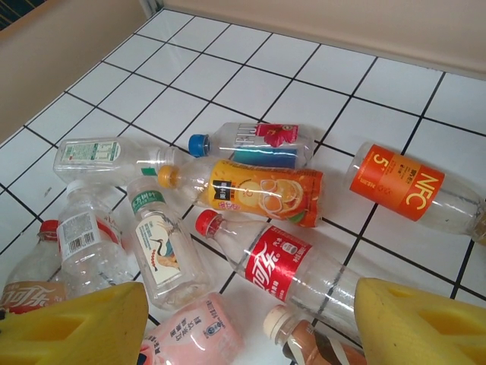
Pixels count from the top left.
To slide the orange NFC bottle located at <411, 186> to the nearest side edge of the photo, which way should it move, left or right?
right
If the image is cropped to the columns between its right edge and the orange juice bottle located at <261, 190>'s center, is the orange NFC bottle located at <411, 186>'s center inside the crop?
yes
